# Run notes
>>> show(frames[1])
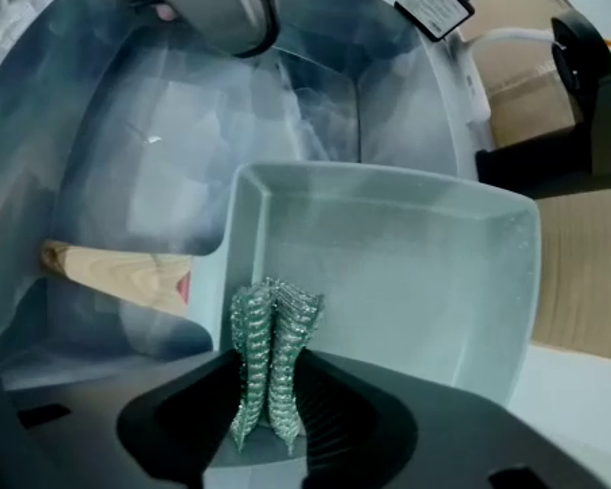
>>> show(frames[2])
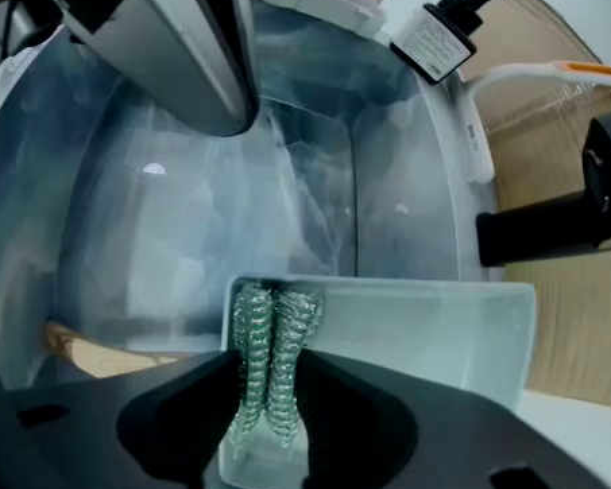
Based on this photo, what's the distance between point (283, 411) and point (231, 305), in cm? 7.1 cm
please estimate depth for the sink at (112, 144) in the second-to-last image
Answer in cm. 13.9 cm
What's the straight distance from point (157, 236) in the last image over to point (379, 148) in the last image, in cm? 26.9 cm
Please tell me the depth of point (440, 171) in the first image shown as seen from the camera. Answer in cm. 15.9 cm
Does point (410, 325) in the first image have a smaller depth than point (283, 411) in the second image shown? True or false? false
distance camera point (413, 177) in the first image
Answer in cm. 10.9 cm
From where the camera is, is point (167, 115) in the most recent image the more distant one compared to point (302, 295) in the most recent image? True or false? true
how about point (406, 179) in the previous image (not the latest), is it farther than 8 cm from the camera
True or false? true
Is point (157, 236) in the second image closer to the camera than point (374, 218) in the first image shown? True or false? false
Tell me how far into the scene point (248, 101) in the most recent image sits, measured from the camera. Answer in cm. 7.4 cm
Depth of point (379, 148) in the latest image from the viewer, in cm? 23.7 cm
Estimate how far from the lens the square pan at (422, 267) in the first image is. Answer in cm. 13.4 cm
